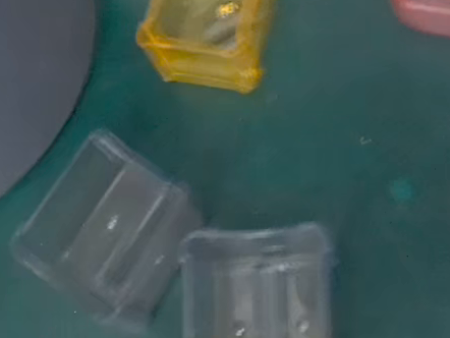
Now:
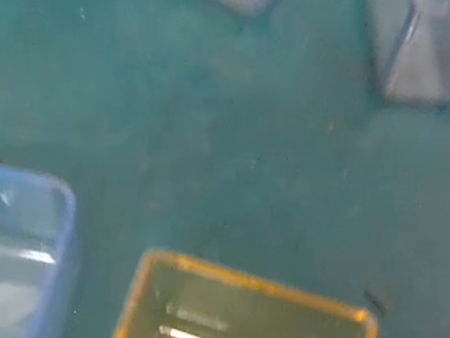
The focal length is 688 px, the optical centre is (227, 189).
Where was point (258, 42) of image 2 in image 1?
out of view
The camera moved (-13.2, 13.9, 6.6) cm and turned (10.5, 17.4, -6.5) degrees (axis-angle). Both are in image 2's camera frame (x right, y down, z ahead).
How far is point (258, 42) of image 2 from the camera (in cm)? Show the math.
Same point in image 1: out of view, so can't triangulate
Depth ≈ 18.6 cm
